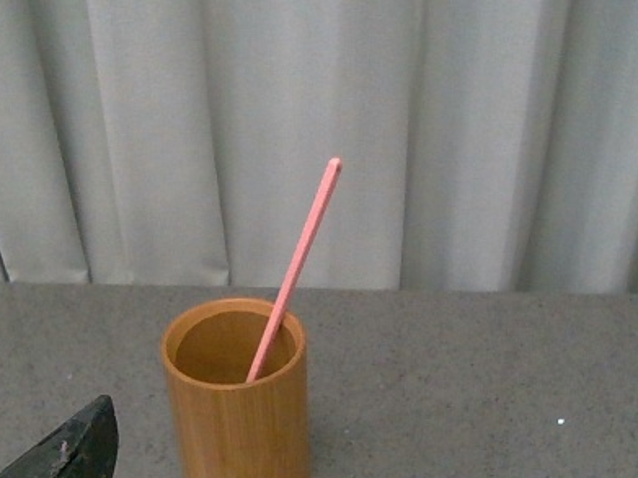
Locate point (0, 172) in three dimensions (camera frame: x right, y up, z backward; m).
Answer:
(-0.284, 0.060, -0.580)

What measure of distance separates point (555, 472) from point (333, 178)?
260 millimetres

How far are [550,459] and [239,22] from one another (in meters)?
0.420

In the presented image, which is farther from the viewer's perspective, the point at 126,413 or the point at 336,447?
the point at 126,413

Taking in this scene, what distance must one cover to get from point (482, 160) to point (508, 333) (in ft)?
0.520

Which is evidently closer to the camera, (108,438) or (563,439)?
(108,438)

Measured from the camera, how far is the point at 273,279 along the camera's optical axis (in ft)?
2.166

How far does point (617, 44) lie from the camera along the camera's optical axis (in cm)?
57.0

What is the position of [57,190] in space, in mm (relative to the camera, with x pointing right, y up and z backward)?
(-243, 45, -604)

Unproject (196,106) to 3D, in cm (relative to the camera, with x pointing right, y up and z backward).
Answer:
(-10.4, 11.2, -55.9)

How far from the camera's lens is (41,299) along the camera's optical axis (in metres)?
0.621

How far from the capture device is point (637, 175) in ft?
1.939

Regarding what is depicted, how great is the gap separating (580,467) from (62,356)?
0.419 m

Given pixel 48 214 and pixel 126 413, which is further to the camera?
pixel 48 214

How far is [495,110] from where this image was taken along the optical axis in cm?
56.9

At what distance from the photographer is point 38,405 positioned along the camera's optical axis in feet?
1.636

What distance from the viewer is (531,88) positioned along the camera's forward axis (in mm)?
552

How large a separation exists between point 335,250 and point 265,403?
0.298 m

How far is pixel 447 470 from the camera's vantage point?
0.442 metres

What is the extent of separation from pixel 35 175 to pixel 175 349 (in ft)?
1.002

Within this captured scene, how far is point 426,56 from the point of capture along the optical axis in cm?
57.5

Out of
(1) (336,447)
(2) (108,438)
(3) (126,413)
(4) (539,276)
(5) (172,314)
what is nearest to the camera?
(2) (108,438)

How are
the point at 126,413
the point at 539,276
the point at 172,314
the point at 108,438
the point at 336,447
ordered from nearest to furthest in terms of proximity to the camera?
the point at 108,438
the point at 336,447
the point at 126,413
the point at 172,314
the point at 539,276
